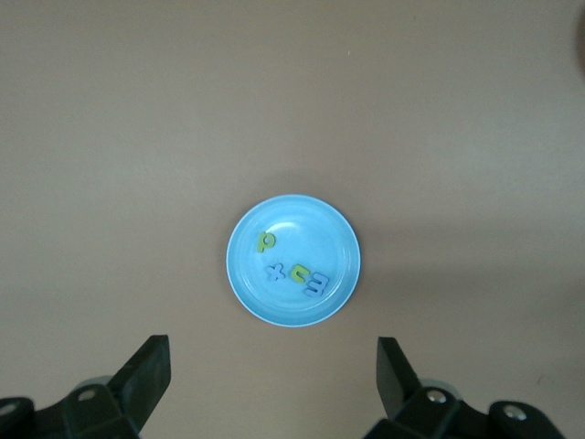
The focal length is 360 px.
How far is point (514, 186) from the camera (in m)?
0.546
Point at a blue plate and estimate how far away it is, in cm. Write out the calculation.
Position in the image: (293, 249)
Endpoints: (227, 261), (359, 261)
Apparent span = 359 - 227 = 132 px
Real span ≈ 19.8 cm
Depth = focal length * real span / apparent span = 360 * 19.8 / 132 = 54.0 cm
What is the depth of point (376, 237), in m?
0.550
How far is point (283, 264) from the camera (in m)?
0.547
